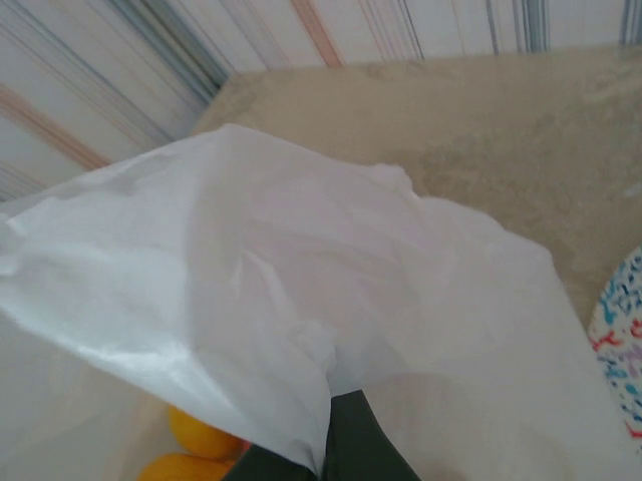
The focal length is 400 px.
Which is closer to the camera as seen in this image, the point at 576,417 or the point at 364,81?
the point at 576,417

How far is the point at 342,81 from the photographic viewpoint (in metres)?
0.543

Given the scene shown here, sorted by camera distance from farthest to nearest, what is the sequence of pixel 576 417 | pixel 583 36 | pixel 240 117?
1. pixel 240 117
2. pixel 583 36
3. pixel 576 417

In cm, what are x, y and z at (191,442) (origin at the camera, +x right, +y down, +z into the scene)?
(-10.7, 17.1, 32.8)

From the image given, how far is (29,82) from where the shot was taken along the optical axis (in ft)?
1.842

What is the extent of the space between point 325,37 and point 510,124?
0.287 m

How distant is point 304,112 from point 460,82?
213mm

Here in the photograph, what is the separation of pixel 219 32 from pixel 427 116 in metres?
0.405

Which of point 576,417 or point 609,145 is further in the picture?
point 609,145

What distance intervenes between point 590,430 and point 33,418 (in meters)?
0.533

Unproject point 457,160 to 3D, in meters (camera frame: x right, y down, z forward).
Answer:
(0.136, -0.075, 0.384)

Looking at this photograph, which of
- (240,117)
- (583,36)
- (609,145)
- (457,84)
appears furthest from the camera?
(240,117)

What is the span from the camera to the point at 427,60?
18.81 inches

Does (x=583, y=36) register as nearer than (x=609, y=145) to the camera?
No

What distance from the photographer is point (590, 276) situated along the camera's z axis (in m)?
0.279

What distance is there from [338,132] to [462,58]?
16.5cm

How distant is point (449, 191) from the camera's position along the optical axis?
37.1 centimetres

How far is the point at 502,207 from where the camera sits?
33.8 cm

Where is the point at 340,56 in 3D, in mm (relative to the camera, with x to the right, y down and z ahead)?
(31, -255, 552)

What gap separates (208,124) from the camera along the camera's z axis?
26.55 inches

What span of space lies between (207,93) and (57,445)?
608mm

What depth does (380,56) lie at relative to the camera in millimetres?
515

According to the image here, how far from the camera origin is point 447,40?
0.444 metres
